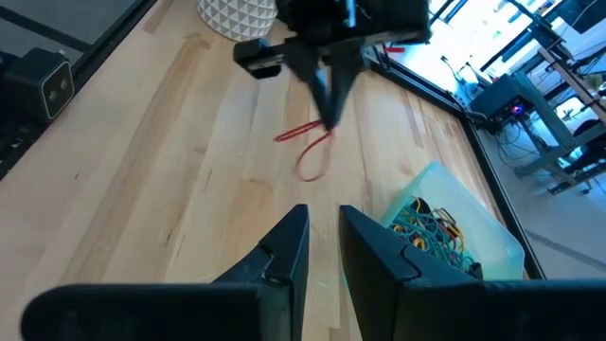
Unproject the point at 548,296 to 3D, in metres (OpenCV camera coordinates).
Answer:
(0.028, 0.015, 0.035)

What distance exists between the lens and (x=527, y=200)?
2.823m

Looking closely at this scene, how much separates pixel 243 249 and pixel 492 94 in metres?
3.721

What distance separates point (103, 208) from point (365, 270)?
264 mm

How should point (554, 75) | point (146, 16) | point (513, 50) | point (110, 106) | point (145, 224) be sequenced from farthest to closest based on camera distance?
point (513, 50) > point (554, 75) > point (146, 16) > point (110, 106) > point (145, 224)

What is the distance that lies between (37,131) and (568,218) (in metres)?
3.984

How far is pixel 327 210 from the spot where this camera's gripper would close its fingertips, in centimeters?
28.8

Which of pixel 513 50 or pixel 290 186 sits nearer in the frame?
pixel 290 186

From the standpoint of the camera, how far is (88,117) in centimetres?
30.7

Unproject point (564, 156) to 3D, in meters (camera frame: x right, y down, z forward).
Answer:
(2.563, -0.113, 2.973)

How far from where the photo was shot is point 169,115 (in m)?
0.357

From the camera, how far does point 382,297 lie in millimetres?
71

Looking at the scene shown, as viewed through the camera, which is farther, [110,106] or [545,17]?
[545,17]

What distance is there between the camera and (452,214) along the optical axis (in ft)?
1.598

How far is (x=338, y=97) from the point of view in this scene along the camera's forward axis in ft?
0.932

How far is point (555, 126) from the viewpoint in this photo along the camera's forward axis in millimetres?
2914

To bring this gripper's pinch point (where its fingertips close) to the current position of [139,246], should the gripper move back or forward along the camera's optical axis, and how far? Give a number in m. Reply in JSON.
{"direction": "forward", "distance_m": 0.154}

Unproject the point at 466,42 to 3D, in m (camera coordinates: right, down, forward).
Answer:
(2.269, -1.735, 4.212)

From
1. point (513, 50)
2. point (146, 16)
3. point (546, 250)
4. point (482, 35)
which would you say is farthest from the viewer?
point (482, 35)

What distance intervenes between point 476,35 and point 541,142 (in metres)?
1.742

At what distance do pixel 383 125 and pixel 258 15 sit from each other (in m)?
0.295

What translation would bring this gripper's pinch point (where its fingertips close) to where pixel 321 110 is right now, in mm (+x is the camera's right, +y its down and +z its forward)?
(8, -73, 179)

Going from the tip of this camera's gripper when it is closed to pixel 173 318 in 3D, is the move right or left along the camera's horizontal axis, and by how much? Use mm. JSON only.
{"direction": "left", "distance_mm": 25}

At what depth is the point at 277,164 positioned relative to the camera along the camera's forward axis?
1.303 feet

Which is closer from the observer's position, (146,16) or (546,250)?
(146,16)

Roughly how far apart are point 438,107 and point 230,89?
22.56 inches

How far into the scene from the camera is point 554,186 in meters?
3.167
